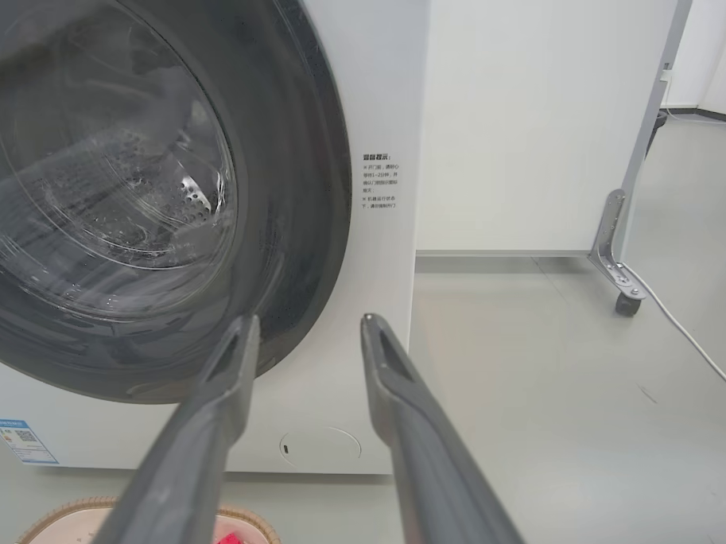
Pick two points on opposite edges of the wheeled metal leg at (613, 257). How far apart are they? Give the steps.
True span ≈ 24.8 cm
Opposite edges: (603, 210), (625, 315)
Span in the image = √((625 − 603)² + (315 − 210)²) = 107 px
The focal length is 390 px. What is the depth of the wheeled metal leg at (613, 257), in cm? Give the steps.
Distance from the camera = focal length × true span / span in the image = 390 × 24.8 / 107 = 90.4 cm
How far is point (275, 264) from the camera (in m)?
0.328
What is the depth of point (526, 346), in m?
0.760
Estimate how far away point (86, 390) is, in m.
0.413
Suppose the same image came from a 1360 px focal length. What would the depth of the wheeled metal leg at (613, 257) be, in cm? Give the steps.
Distance from the camera = focal length × true span / span in the image = 1360 × 24.8 / 107 = 315.2 cm
